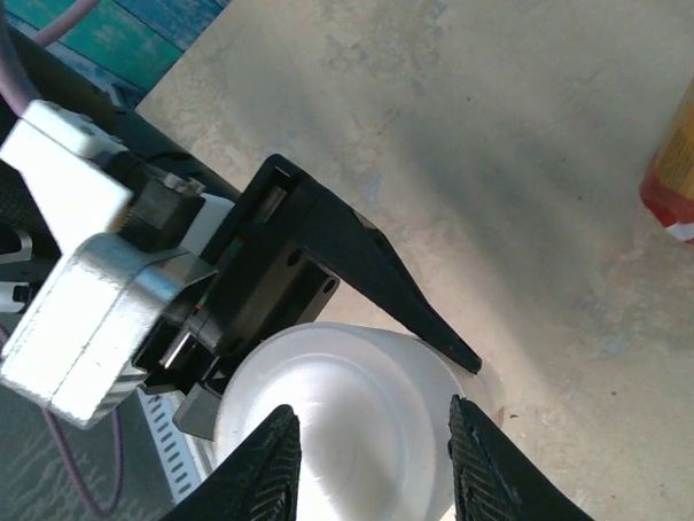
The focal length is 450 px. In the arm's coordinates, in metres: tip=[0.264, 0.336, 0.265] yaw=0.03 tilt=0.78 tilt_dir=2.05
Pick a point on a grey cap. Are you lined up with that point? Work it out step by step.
Grey cap: at (344, 419)
Going straight down, the gripper lands at: (376, 425)
Gap right in the image ≈ -0.008 m
Gap up in the image ≈ 0.000 m
Image right, in the arm's axes = (cos(yaw), sin(yaw)) = (cos(0.03), sin(0.03)) = (1.000, 0.030)
Image up, in the arm's axes = (-sin(yaw), cos(yaw)) = (-0.030, 1.000)
Move = gap right × image right + gap up × image up = -0.008 × (1.000, 0.030) + 0.000 × (-0.030, 1.000) = (-0.008, 0.000) m
Target = tip + move = (0.264, 0.336) + (-0.008, 0.000) = (0.256, 0.336) m
Distance to move = √((-0.008)² + 0.000²) = 0.008 m
Lined up (within 0.02 m)? 0.008 < 0.02, so yes
